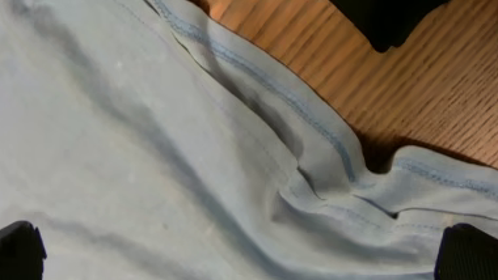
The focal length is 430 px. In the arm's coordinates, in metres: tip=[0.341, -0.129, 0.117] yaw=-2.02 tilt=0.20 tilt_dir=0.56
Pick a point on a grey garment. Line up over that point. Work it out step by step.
Grey garment: at (47, 98)
Where the gripper would land: (284, 83)
Offset right in the picture: about -0.134 m
Offset up in the picture: about -0.018 m
Picture right, in the arm's axes = (cos(yaw), sin(yaw)) = (cos(-2.02), sin(-2.02)) = (-0.434, -0.901)
Picture up, in the arm's axes = (-sin(yaw), cos(yaw)) = (0.901, -0.434)
Move = offset right * picture right + offset up * picture up = -0.134 * (-0.434, -0.901) + (-0.018) * (0.901, -0.434) = (0.042, 0.129) m
Target = tip + move = (0.341, -0.129) + (0.042, 0.129) = (0.383, 0.000) m
Length of the move = sqrt(0.042^2 + 0.129^2) = 0.136 m
Lined up already (within 0.02 m)? 0.136 >= 0.02, so no
